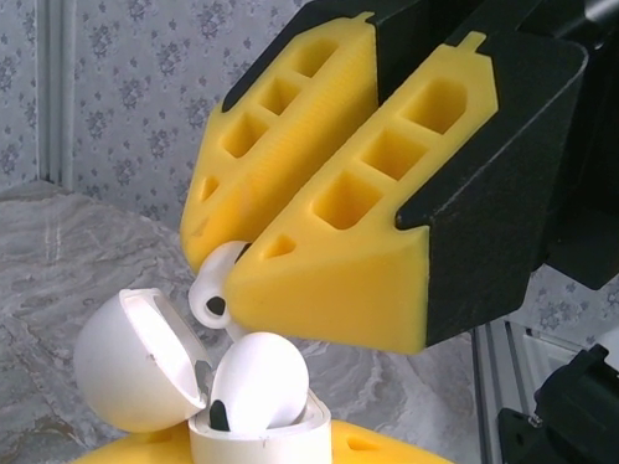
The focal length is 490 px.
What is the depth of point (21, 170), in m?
0.80
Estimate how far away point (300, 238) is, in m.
0.09
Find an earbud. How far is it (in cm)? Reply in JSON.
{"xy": [262, 380], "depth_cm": 7.2}
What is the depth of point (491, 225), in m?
0.08
